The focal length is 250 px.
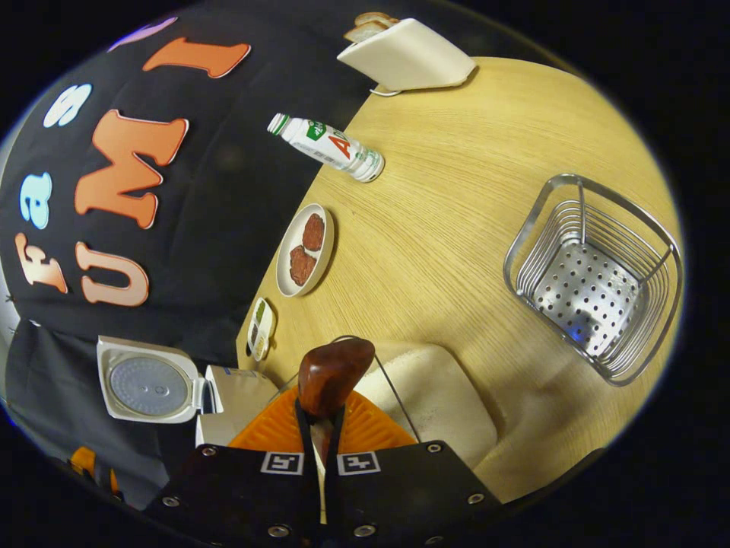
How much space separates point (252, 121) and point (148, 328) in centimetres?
99.1

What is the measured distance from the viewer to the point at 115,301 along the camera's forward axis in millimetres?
559

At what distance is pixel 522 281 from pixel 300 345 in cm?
40.0

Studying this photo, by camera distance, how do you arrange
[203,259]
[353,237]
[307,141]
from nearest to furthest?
[307,141] → [353,237] → [203,259]

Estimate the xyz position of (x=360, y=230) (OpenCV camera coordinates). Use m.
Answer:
(-0.005, -0.079, 0.389)

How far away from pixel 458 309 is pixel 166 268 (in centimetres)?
83.7

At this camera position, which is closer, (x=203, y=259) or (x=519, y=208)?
(x=519, y=208)

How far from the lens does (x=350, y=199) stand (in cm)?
43.8

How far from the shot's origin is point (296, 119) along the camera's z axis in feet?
0.929

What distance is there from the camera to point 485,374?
0.183 metres

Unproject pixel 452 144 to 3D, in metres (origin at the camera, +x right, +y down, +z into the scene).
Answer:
(0.125, -0.192, 0.271)

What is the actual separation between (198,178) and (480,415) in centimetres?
77.1

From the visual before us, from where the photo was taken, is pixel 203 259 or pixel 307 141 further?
pixel 203 259

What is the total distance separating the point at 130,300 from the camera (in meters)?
0.595

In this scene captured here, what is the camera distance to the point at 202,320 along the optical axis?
84.1 centimetres

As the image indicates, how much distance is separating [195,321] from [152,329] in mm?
217

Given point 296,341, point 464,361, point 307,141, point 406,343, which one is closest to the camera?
point 464,361

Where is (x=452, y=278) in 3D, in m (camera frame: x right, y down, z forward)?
(0.091, 0.005, 0.242)

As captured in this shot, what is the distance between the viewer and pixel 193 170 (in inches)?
18.83

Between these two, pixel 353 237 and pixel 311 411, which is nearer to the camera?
pixel 311 411

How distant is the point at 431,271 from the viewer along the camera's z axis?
267 millimetres

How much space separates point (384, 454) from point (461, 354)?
0.168 meters

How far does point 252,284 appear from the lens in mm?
830
